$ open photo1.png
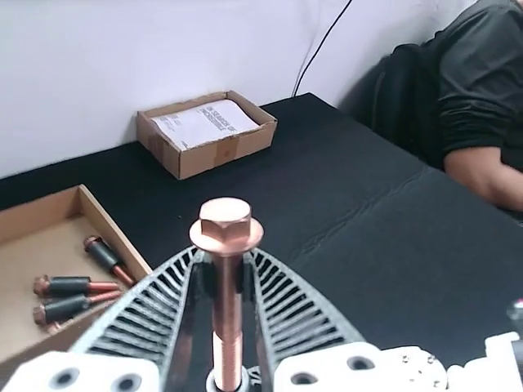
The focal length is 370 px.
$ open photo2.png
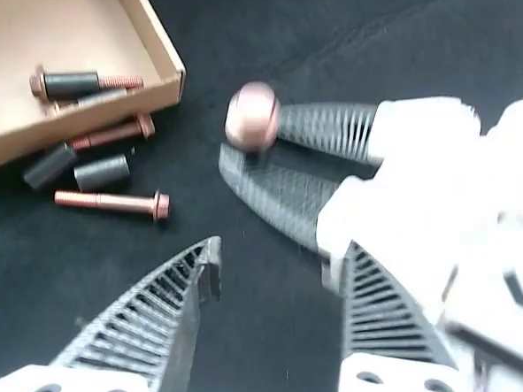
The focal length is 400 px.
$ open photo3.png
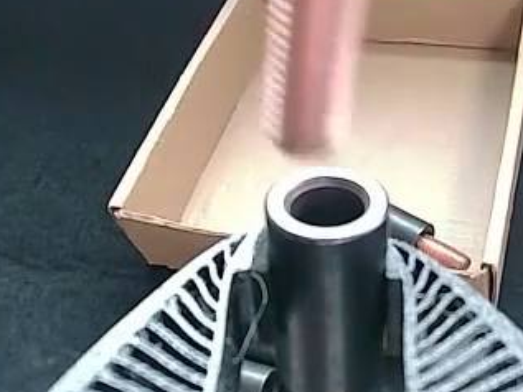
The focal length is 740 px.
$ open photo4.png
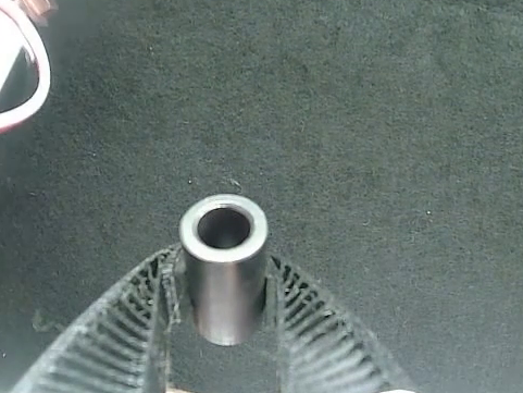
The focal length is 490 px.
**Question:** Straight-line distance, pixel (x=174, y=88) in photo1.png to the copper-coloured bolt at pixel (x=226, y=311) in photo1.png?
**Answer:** 24 inches

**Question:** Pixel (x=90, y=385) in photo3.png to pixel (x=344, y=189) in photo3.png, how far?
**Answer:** 2 inches

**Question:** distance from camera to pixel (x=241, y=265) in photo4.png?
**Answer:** 4 inches

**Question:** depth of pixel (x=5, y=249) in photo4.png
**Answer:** 9 inches

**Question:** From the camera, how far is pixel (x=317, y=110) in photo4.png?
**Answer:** 9 inches

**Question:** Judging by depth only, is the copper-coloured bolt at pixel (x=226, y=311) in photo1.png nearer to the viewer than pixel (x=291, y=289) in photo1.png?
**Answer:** Nope

